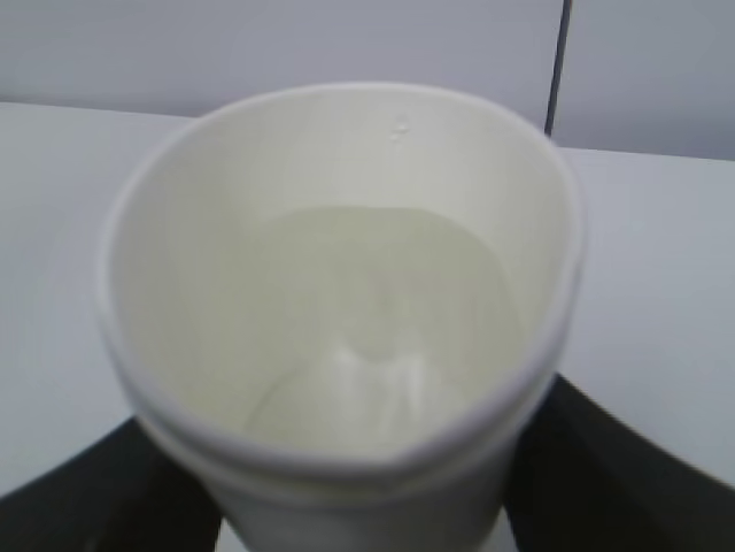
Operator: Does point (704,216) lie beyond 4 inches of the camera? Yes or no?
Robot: Yes.
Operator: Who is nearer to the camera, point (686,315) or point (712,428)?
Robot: Point (712,428).
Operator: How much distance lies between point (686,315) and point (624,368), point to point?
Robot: 1.4 inches.
